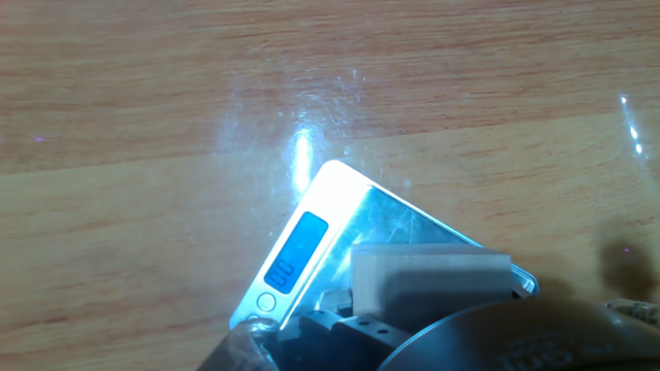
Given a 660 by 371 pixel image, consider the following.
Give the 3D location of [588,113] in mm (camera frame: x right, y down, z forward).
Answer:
(137, -41, 255)

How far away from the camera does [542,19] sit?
260 millimetres

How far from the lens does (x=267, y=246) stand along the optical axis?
25.6cm

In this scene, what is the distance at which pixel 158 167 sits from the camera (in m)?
0.261

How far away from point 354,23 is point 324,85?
0.039 m

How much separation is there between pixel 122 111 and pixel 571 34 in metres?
0.254

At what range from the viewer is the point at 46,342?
25.6cm

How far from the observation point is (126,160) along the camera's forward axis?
262 mm

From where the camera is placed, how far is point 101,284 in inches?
10.14

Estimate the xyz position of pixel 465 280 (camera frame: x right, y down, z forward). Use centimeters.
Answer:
(4.7, 3.3, 16.9)

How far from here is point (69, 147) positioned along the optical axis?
0.867ft

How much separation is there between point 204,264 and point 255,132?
78mm

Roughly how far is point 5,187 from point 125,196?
70 millimetres

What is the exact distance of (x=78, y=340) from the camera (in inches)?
10.06

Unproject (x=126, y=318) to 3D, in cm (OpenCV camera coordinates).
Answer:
(-11.5, 7.1, 25.6)

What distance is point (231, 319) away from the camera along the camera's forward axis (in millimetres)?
243

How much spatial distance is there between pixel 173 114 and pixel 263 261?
0.317 ft

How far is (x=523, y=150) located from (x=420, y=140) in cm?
5.6
